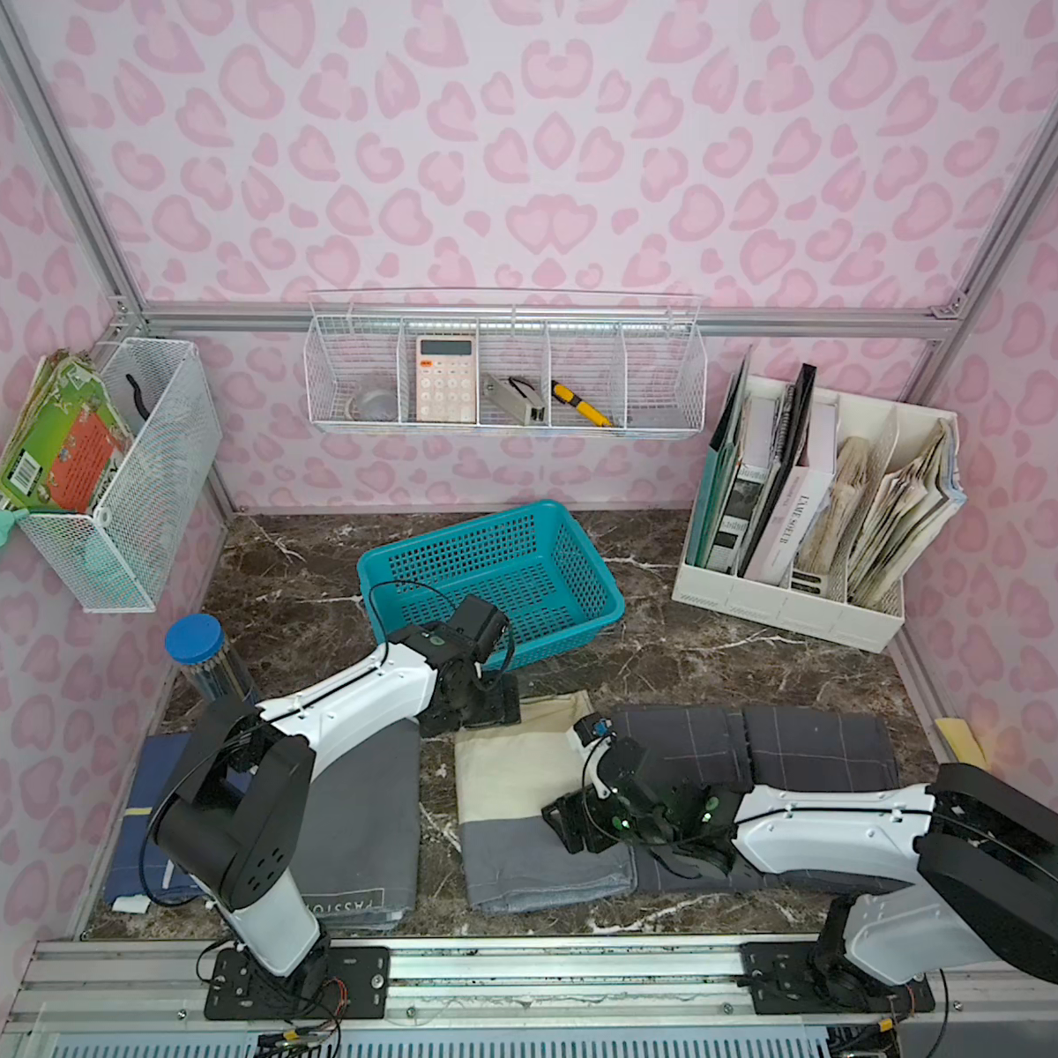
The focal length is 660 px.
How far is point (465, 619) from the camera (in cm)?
73.9
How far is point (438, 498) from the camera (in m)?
1.260
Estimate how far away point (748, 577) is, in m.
1.019
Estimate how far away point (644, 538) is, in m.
1.188
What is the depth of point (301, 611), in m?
1.095
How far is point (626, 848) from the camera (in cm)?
82.8
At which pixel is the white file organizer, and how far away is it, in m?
(815, 508), 0.948 m
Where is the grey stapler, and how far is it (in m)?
(521, 405), 0.913 m
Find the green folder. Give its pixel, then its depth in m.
(719, 467), 0.893 m
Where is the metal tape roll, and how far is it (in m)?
(377, 407), 0.982 m
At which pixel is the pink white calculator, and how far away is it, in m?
(445, 394), 0.968 m
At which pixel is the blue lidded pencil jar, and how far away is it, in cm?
(196, 644), 80.8 cm
